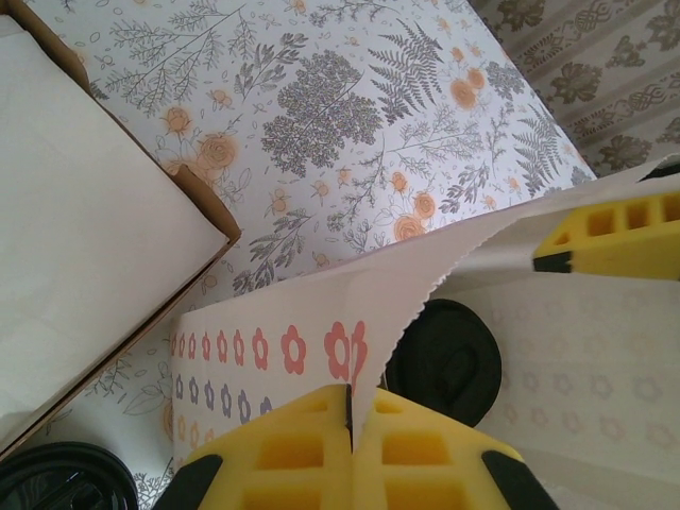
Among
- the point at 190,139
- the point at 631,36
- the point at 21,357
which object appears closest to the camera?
the point at 21,357

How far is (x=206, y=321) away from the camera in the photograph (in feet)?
0.71

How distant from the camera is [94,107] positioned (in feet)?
0.87

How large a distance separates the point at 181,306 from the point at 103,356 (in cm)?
7.4

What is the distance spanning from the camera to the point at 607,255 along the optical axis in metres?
0.16

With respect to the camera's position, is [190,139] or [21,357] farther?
[190,139]

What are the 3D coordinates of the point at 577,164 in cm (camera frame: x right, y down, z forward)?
(35.2, -13.8, 61.8)

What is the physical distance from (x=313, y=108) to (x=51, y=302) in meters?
0.28

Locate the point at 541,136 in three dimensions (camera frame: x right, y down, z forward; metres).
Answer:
(0.281, -0.170, 0.585)

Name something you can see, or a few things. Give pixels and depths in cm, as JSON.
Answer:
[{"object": "shallow cardboard box", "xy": [97, 213], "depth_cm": 25.4}]

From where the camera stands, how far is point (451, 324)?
0.26 m

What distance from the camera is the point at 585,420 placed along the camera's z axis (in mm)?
220

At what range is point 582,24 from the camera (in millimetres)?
567

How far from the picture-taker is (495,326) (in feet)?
0.87

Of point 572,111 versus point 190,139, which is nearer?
point 190,139

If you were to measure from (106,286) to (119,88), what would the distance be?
16.6 centimetres

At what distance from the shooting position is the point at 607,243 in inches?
5.96

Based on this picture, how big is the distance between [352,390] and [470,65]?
0.56 meters
